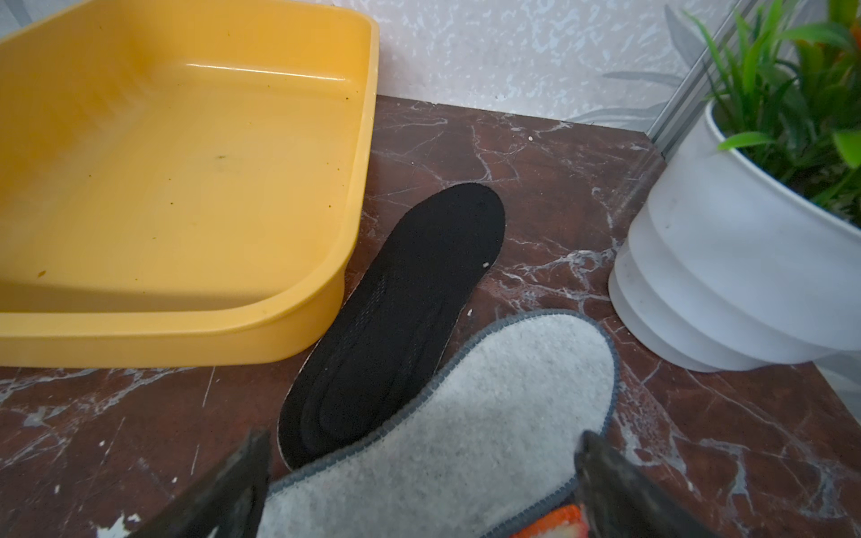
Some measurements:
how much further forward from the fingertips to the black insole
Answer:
65 mm
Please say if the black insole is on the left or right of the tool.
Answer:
left
